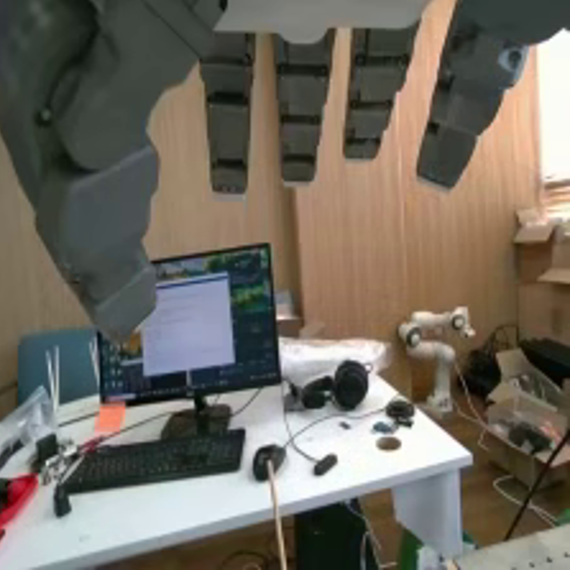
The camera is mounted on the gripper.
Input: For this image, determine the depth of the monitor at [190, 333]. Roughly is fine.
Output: Depth: 106 centimetres.
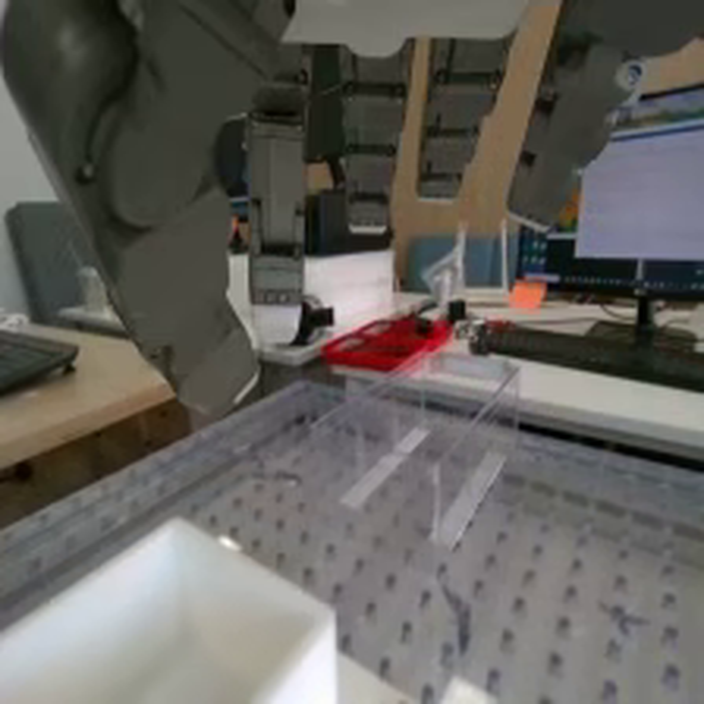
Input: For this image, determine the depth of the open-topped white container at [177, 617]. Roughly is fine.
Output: Depth: 22 centimetres.
